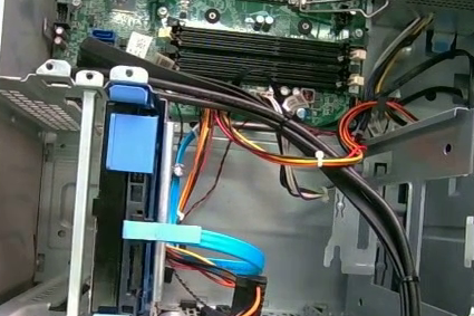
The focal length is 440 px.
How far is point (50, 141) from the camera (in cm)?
34.9
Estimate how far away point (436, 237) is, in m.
0.240
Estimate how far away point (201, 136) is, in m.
0.288
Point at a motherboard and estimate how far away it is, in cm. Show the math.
Position in the image: (267, 15)
Endpoints: (54, 29), (366, 34)
Span in pixels = sqrt((366 - 54)**2 + (34 - 29)**2) = 312 px
Actual span ~ 24.5 cm
Depth = focal length * actual span / span in pixels = 440 * 24.5 / 312 = 34.6 cm
